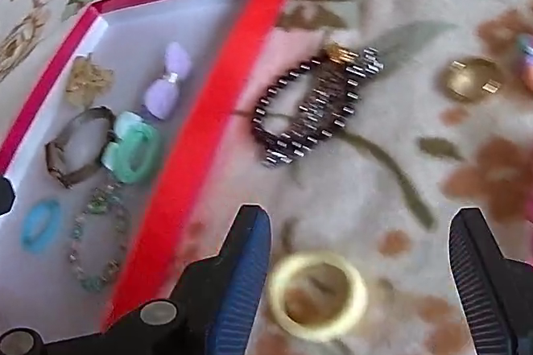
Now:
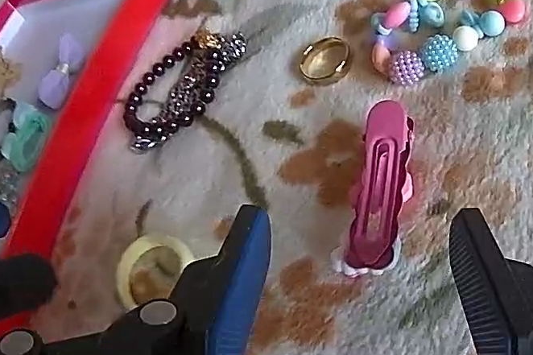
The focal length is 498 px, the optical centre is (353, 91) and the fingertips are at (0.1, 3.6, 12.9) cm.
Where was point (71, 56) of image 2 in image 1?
[179, 66]
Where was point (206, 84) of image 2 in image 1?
[343, 99]
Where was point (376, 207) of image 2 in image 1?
out of view
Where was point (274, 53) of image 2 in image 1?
[415, 70]
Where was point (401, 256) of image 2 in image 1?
out of view
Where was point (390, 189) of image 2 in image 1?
out of view
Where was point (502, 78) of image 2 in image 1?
out of view
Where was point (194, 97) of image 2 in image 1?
[330, 112]
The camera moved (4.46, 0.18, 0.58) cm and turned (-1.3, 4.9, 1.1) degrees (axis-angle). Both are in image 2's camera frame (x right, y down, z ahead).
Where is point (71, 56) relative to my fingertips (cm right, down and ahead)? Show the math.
Same point in image 1: (179, 66)
Lens distortion: too large to triangulate
Estimated depth ≈ 27.2 cm
Right of the camera ≈ -17.5 cm
Down from the camera ≈ -2.1 cm
Offset = (right, down, depth) − fingertips = (-17.5, -2.1, 27.2) − (0.1, 3.6, 12.9) = (-17.6, -5.7, 14.3) cm
Is that point where the fingertips would close? no
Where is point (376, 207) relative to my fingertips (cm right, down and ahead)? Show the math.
Same point in image 1: out of view, so can't triangulate
Estimated depth ≈ 14.2 cm
Right of the camera = (x − centre x) × depth / focal length = (376 − 353) × 14.2 / 498 = 0.7 cm
Down from the camera = (y − centre y) × depth / focal length = (207 − 91) × 14.2 / 498 = 3.3 cm
Offset = (right, down, depth) − fingertips = (0.7, 3.3, 14.2) − (0.1, 3.6, 12.9) = (0.6, -0.3, 1.3) cm
Is that point where the fingertips would close? maybe
